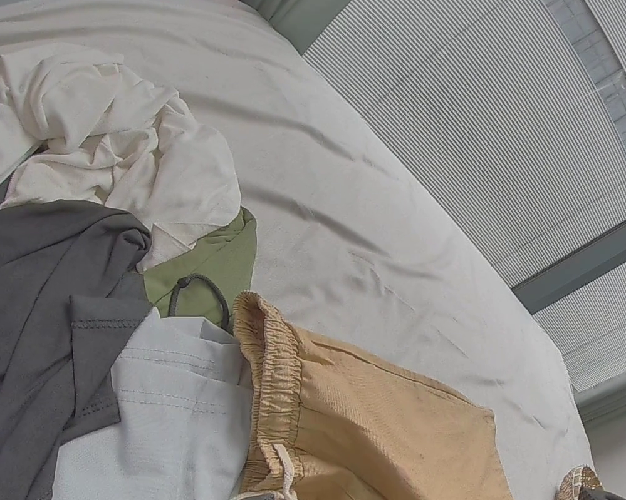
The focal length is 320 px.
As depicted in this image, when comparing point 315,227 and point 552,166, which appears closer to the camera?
point 315,227

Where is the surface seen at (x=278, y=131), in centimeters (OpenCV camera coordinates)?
(-6.5, -20.6, 58.7)

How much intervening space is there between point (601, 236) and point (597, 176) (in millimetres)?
293

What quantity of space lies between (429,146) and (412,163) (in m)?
0.091

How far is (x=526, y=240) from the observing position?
48.42 inches

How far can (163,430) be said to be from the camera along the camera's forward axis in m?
0.182

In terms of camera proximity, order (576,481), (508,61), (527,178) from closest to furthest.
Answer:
1. (576,481)
2. (508,61)
3. (527,178)

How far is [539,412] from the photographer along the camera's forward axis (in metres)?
0.615

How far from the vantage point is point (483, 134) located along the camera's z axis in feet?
3.607

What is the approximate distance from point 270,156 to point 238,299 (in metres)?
0.296

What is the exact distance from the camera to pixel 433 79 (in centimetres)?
107.3

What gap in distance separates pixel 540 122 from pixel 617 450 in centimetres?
191.2

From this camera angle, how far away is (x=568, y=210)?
3.633ft

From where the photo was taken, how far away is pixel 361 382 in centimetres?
33.7

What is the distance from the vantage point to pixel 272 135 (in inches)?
22.08

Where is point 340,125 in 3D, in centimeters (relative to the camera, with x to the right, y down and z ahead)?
(5.8, -31.9, 84.1)

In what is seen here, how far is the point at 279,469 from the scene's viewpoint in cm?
19.4

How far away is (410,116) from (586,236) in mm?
931

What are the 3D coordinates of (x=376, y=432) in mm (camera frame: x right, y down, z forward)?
(43, 140, 221)

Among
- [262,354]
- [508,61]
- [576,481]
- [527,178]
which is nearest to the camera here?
[262,354]

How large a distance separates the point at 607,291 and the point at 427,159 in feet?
3.414

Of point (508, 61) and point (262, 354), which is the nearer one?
point (262, 354)

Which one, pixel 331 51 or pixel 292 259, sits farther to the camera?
pixel 331 51
